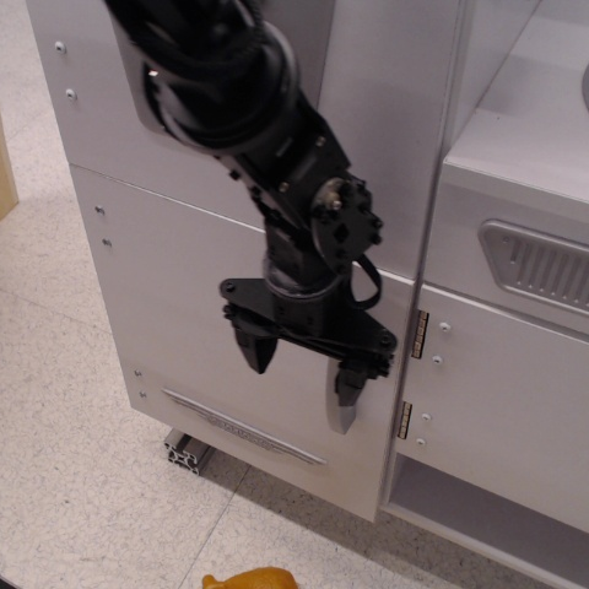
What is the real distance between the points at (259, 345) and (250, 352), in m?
0.007
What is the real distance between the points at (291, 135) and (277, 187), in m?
0.020
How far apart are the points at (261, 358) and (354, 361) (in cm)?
7.1
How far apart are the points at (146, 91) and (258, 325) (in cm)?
18.4
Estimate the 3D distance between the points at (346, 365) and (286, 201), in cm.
14.0
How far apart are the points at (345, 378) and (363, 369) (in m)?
0.014
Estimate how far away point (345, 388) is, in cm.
42.1
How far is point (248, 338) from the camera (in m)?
0.427
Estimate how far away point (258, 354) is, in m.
0.444
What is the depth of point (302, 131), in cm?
28.1
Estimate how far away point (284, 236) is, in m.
0.338
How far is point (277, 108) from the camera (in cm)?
23.8
